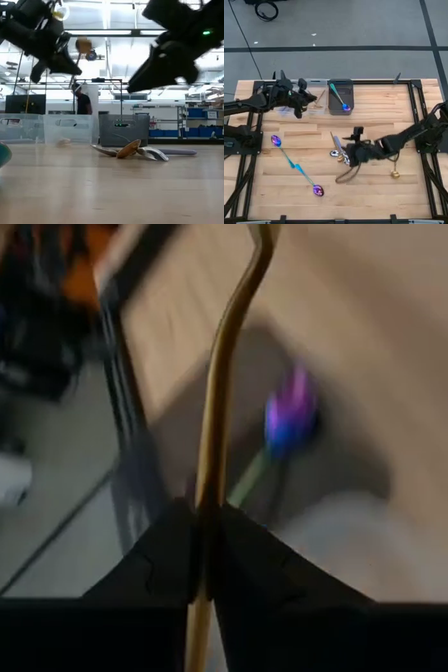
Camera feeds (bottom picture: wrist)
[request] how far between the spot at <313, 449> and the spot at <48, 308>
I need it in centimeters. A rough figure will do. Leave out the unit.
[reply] 293
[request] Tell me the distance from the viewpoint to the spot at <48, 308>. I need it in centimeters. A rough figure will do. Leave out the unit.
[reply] 276
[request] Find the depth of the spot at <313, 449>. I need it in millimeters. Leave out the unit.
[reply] 321
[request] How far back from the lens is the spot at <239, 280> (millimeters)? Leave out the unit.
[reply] 442
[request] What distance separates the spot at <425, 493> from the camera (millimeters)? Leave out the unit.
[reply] 260
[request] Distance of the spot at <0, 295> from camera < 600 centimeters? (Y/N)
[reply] Y
